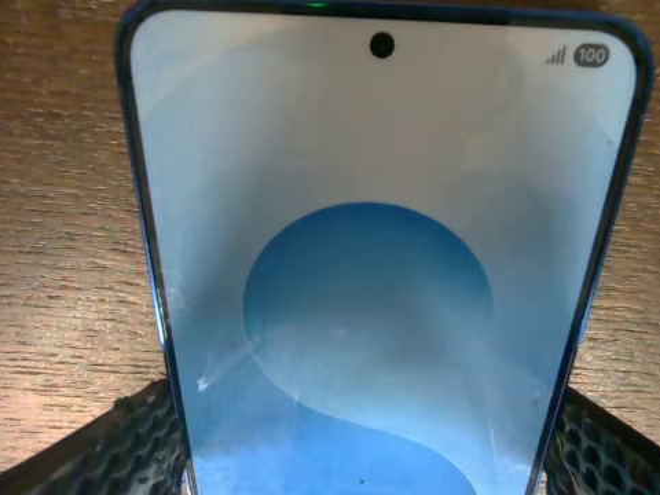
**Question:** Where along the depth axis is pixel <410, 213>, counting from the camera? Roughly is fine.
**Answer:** The camera depth at pixel <410, 213> is 7 centimeters.

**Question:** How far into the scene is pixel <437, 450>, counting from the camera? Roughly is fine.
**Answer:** From the viewpoint of this photo, pixel <437, 450> is 9 centimeters away.

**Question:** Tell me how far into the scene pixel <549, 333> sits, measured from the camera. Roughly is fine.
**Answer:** The z-distance from the camera to pixel <549, 333> is 8 centimeters.

